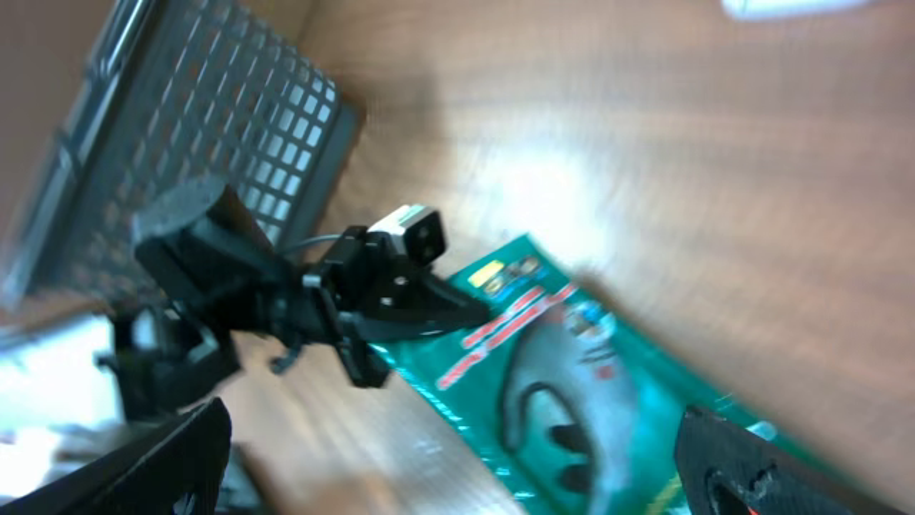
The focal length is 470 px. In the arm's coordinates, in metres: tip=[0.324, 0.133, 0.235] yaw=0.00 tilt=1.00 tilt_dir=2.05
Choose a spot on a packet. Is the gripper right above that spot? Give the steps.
Packet: pixel (561, 394)
Going straight down, the gripper lands at: (696, 448)
Offset right in the picture ≈ -0.057 m
Offset up in the picture ≈ 0.030 m
Picture right, in the arm's axes = (cos(yaw), sin(yaw)) = (cos(0.00), sin(0.00)) = (1.000, 0.000)
Picture up, in the arm's axes = (-sin(yaw), cos(yaw)) = (0.000, 1.000)
Move = offset right × picture right + offset up × picture up = -0.057 × (1.000, 0.000) + 0.030 × (0.000, 1.000) = (-0.057, 0.030) m
Target = tip + move = (0.324, 0.133) + (-0.057, 0.030) = (0.267, 0.163) m
Length of the move = √((-0.057)² + 0.030²) = 0.064 m
Lined up (within 0.02 m)? 0.064 ≥ 0.02, so no
